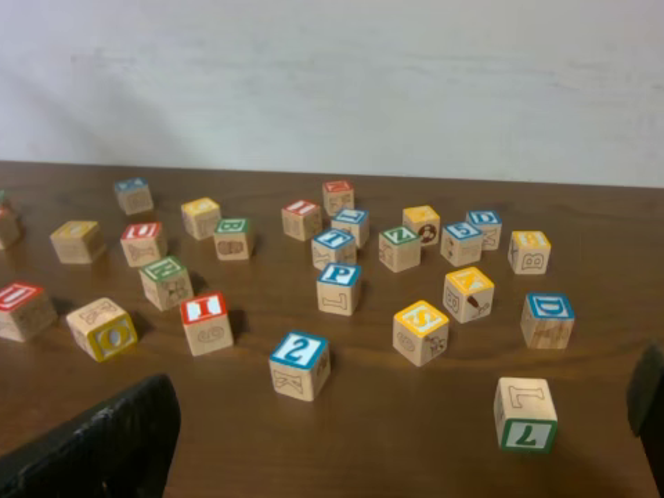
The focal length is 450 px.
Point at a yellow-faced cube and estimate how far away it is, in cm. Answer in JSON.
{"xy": [468, 291], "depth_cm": 34.5}
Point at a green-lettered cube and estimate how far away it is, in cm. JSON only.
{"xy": [523, 401], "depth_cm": 25.5}
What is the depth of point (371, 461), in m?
0.258
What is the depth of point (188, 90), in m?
0.568
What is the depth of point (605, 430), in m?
0.275
